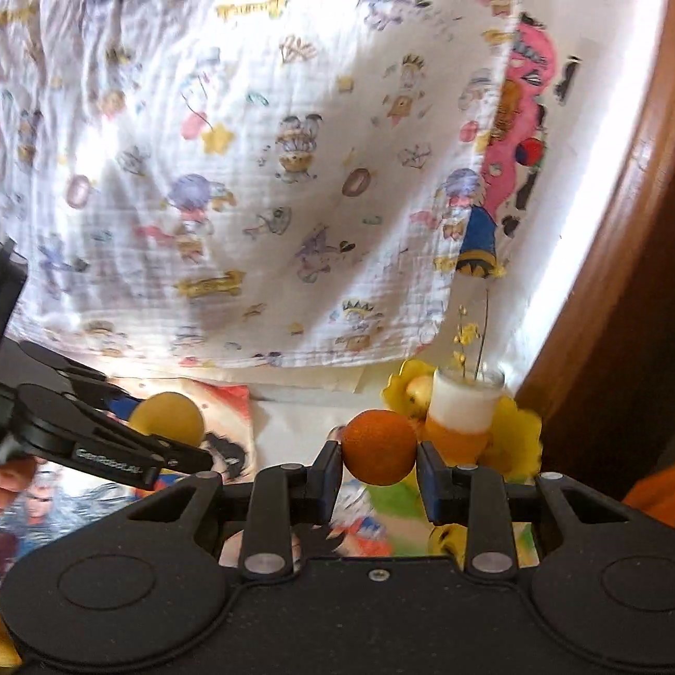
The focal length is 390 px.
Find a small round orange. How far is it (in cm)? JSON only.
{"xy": [379, 447], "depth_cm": 12.7}
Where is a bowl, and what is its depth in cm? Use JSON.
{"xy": [518, 431], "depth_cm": 47.4}
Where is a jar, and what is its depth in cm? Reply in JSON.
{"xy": [466, 410], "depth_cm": 42.0}
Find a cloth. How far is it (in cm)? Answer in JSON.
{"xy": [219, 182], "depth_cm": 32.1}
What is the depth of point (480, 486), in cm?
8.6
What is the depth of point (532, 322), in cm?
51.2
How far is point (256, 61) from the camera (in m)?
0.27
